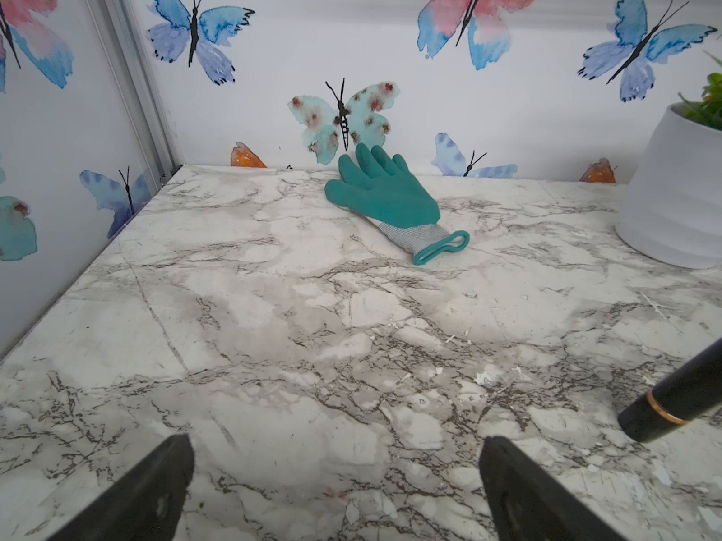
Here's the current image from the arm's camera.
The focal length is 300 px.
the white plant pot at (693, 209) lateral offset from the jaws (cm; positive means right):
+30
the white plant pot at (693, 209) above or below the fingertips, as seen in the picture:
above
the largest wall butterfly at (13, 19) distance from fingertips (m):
0.44
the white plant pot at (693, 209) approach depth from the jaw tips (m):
0.19
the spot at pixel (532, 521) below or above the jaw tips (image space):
below
